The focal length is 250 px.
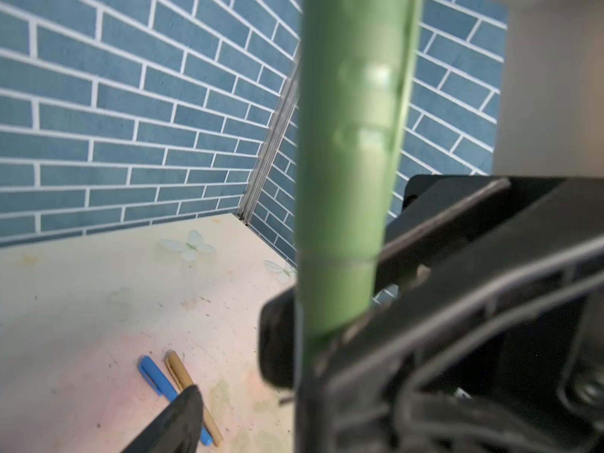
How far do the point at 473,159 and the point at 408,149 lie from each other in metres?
0.13

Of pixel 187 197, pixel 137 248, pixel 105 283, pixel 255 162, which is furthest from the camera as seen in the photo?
pixel 255 162

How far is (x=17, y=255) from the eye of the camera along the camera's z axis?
382mm

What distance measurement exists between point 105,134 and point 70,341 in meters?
0.29

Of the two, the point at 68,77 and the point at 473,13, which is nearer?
the point at 68,77

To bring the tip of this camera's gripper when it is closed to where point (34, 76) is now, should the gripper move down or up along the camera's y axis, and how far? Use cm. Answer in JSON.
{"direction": "up", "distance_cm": 22.5}

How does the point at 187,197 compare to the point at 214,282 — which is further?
the point at 187,197

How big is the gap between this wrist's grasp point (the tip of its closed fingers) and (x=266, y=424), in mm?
333

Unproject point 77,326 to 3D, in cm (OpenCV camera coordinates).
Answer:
(-30.2, 12.6, 34.2)

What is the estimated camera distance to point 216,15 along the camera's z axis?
44.9 centimetres

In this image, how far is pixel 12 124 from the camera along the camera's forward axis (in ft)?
1.09

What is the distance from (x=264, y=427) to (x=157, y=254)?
354 mm

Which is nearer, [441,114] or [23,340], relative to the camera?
[23,340]

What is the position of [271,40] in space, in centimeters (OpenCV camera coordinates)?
(-6.3, -36.6, 56.3)

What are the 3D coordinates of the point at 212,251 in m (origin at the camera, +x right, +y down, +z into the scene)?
(-0.203, 0.057, 0.583)

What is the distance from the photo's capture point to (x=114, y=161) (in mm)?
448

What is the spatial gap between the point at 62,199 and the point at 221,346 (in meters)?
0.34

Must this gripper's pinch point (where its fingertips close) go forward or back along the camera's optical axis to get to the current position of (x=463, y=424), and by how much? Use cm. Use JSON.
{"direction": "back", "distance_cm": 3.6}

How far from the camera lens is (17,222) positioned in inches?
15.28

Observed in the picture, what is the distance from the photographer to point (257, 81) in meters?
0.59

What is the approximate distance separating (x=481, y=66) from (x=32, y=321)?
0.82 m

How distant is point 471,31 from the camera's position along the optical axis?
0.50 meters

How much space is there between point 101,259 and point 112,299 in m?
0.09

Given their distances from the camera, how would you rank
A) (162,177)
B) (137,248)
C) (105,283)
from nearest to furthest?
(105,283) → (137,248) → (162,177)

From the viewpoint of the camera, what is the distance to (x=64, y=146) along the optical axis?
0.38m

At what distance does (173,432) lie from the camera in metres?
0.07

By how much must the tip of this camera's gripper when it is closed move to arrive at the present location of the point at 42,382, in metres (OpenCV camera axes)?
(-0.292, 0.107, 0.188)
